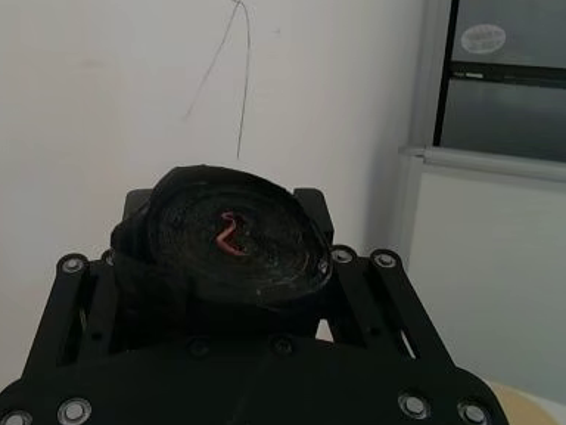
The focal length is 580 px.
* **farther of the spot at pixel 522,136 and the spot at pixel 140,374:** spot at pixel 522,136
* **the spot at pixel 484,285 depth (from camera) (cm):** 99.7
* **the spot at pixel 369,382 depth (from camera) (cm):** 13.1
* **far object the spot at pixel 518,260 vs the spot at pixel 243,301:** spot at pixel 518,260
* **the spot at pixel 22,45 camera range (cm):** 22.8
* **the spot at pixel 518,260 to the spot at pixel 369,382 dist (cm):** 90.8
* **est. distance the spot at pixel 484,285 to the spot at pixel 140,374 (cm):** 94.3
